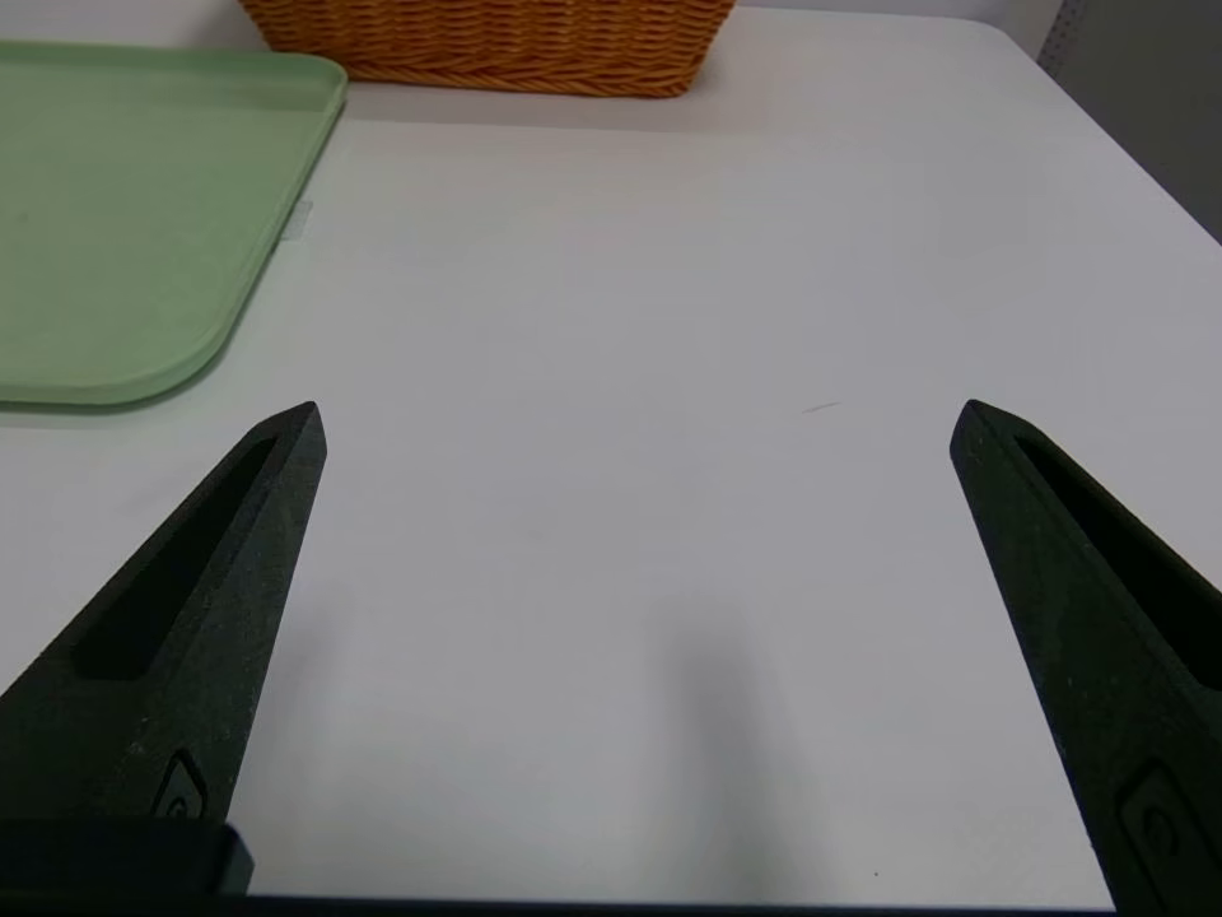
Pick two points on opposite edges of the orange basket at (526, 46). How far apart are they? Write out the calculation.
Physical size ≈ 22.5 cm
Edge pixels: (274, 48), (707, 48)
Apparent size = 707 − 274 = 433 px
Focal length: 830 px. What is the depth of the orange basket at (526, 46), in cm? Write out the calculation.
Depth = focal length × physical size / apparent size = 830 × 22.5 / 433 = 43.1 cm
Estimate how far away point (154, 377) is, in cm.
25.7
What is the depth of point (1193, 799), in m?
0.069
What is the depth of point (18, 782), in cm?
6.3
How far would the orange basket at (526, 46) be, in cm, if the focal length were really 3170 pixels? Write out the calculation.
Depth = focal length × physical size / apparent size = 3170 × 22.5 / 433 = 164.7 cm
